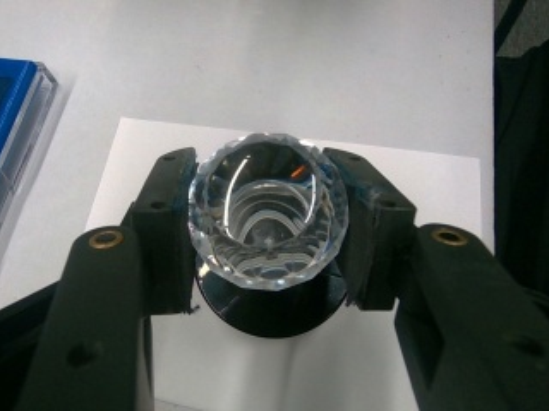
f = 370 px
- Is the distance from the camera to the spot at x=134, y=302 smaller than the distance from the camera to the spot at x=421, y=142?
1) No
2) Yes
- 2) Yes
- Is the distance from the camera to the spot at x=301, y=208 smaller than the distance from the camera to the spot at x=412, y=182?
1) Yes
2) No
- 1) Yes
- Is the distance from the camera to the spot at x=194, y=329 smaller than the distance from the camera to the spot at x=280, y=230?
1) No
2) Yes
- 1) No
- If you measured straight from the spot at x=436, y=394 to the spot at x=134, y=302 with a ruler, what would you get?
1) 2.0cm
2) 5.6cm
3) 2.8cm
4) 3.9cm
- 2) 5.6cm
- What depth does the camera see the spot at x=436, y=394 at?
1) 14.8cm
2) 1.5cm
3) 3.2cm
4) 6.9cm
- 4) 6.9cm
